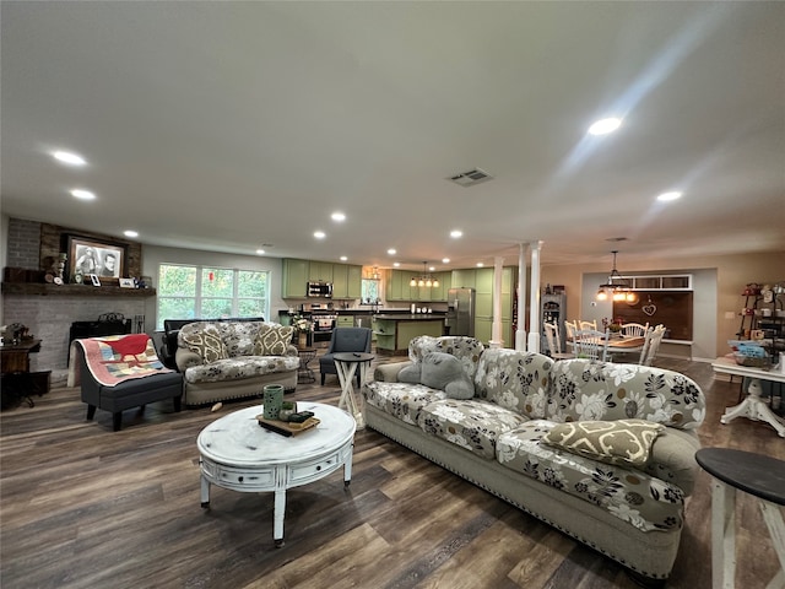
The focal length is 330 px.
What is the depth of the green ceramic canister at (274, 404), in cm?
225.4
